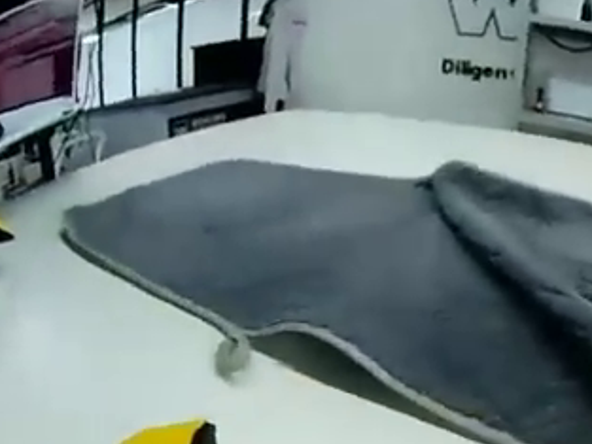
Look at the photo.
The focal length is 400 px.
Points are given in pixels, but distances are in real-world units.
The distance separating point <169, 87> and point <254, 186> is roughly 476.2 cm.
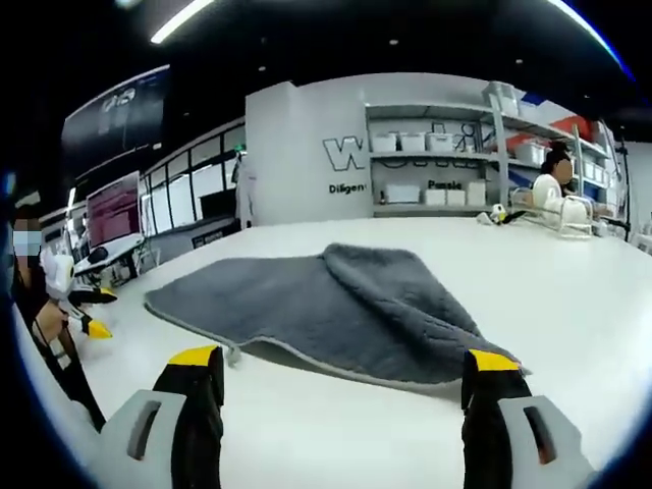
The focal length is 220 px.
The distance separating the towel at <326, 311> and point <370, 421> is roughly 18.1 cm.
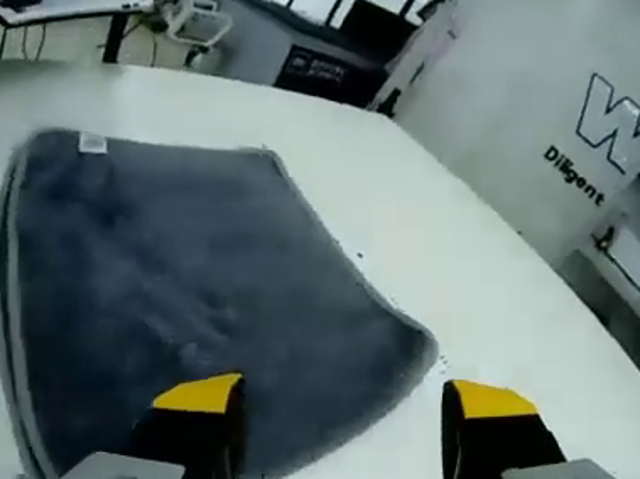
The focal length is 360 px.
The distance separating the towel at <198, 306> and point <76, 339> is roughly 9.9 cm.
